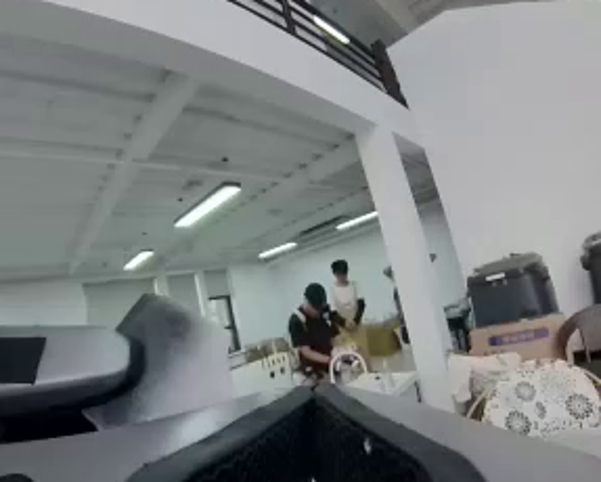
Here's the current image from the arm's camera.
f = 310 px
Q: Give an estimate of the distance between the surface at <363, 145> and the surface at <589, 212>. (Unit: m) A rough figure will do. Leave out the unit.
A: 1.92
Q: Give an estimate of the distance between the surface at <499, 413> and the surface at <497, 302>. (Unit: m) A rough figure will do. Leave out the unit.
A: 1.19
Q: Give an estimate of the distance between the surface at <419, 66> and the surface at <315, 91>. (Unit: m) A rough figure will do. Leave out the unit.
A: 1.89
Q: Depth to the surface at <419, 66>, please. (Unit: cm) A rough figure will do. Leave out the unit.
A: 295
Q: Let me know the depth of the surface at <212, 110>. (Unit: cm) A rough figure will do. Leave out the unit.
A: 211
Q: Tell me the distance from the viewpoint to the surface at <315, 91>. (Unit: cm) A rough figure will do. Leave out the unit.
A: 180
